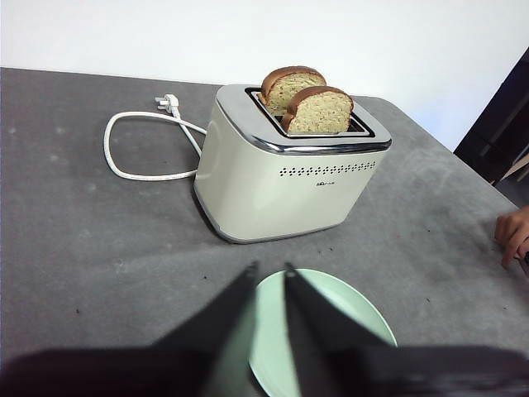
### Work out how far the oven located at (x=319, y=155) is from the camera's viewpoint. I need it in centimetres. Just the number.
not found

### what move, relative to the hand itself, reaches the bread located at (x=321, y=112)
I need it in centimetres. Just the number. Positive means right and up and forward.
(6.5, 0.7, 37.3)

